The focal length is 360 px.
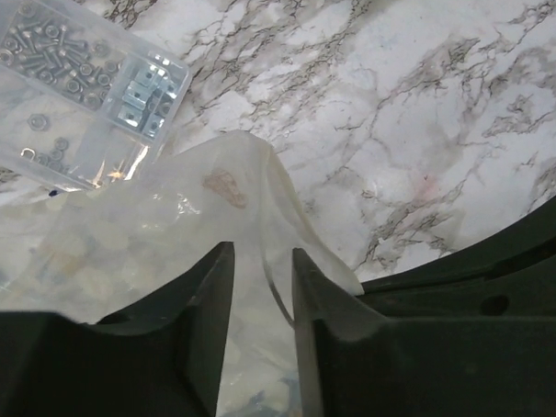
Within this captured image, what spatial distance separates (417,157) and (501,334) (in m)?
0.370

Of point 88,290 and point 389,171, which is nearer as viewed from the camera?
point 88,290

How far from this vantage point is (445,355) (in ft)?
0.102

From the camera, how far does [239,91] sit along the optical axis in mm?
333

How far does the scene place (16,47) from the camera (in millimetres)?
289

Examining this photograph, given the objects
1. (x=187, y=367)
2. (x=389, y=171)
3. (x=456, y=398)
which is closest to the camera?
(x=456, y=398)

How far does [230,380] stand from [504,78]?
0.427 meters

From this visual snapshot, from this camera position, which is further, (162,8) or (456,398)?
(162,8)

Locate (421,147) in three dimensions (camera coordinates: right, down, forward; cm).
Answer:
(14.9, -6.4, 37.4)

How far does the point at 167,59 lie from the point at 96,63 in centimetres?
6.0

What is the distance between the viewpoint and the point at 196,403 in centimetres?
8.8

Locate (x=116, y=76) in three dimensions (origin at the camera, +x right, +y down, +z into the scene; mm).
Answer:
(-140, -114, 308)

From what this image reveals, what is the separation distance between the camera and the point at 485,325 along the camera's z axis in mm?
33

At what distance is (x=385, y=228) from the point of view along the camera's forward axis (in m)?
0.374

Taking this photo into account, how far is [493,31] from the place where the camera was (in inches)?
14.94

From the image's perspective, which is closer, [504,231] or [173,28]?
[504,231]

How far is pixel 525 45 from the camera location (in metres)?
0.388

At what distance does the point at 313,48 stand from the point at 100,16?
19.0 centimetres

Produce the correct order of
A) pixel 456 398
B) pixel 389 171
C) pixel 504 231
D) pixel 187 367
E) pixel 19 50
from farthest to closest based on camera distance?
pixel 389 171
pixel 19 50
pixel 504 231
pixel 187 367
pixel 456 398

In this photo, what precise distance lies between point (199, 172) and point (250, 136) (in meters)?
0.057

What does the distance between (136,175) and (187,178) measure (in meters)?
0.044

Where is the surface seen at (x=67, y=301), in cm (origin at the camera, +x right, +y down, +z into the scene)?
(-18.8, 8.3, 31.7)

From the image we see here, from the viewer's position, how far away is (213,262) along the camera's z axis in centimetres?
12.1
